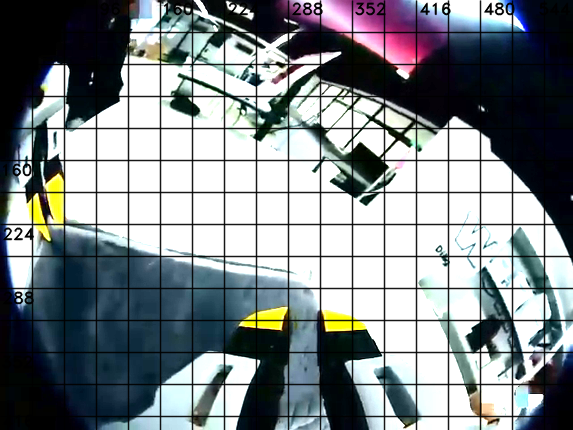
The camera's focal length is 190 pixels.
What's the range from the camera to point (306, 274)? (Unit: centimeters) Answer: approximately 27.9 cm
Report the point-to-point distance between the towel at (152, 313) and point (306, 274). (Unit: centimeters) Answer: approximately 21.7 cm
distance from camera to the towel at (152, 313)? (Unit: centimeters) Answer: approximately 10.1 cm
